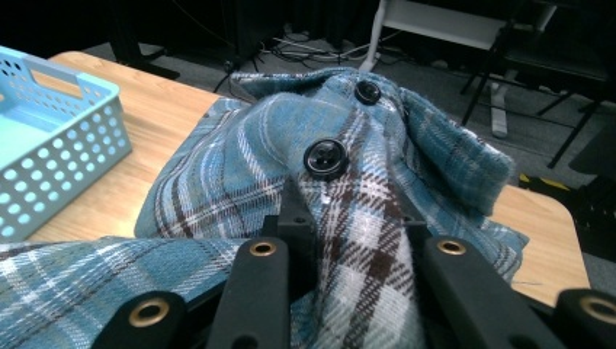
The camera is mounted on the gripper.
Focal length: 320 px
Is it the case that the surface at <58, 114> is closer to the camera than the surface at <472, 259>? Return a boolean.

False

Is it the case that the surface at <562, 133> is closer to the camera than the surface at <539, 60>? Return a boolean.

False

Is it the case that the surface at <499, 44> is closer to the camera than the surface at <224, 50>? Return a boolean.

True

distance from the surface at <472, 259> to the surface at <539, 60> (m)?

It's about 1.54 meters.

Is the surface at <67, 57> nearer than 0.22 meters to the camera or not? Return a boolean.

False

